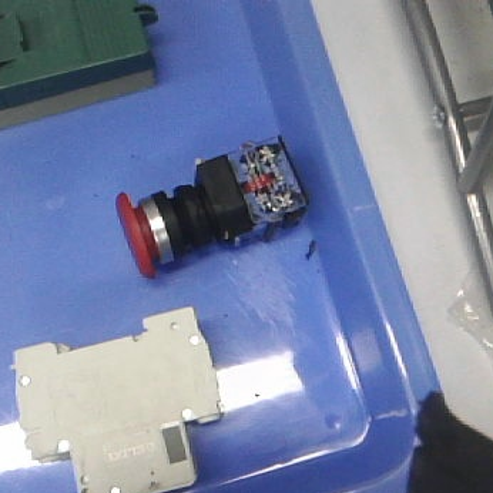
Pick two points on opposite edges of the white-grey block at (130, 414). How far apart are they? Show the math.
Actual size ≈ 7.7 cm
Opposite edges: (24, 441), (219, 392)
Apparent size = √((219 − 24)² + (441 − 392)²) = 201 px
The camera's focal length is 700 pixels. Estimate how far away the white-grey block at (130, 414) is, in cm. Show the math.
Distance = focal length × actual size / apparent size = 700 × 7.7 / 201 = 26.8 cm
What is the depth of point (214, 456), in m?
0.300
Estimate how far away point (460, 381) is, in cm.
30.6
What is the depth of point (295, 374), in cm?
30.5
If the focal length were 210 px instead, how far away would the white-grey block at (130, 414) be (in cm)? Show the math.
Distance = focal length × actual size / apparent size = 210 × 7.7 / 201 = 8.0 cm
